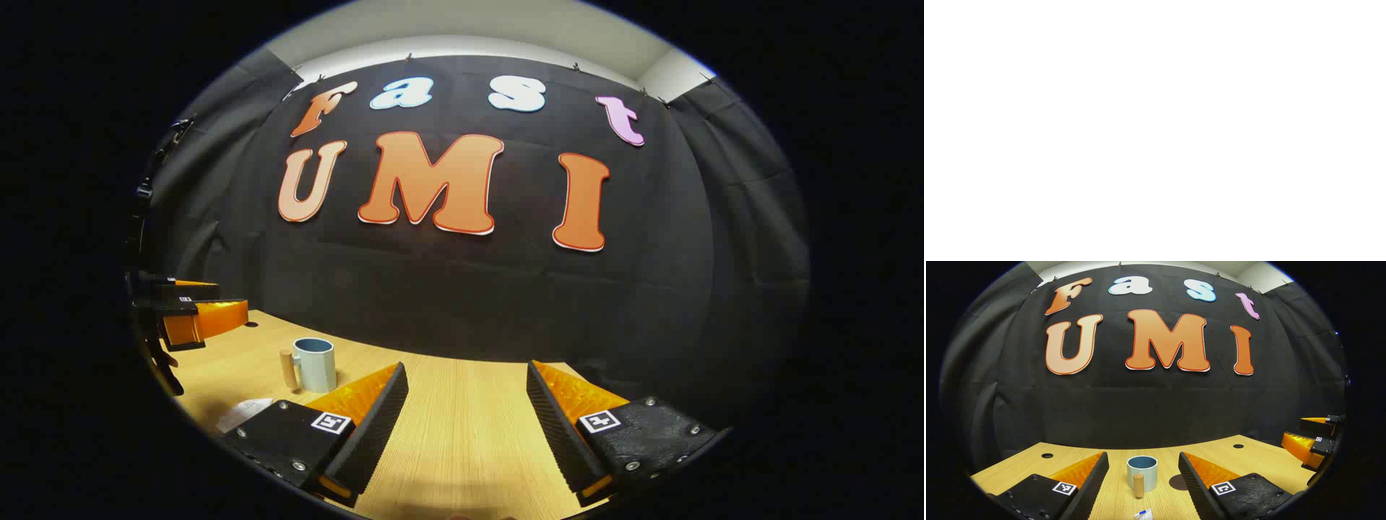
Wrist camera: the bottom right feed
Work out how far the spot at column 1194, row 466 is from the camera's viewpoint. 3.9 inches.
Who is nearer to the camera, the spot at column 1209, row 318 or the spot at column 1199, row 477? The spot at column 1199, row 477.
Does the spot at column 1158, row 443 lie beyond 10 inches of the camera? Yes.
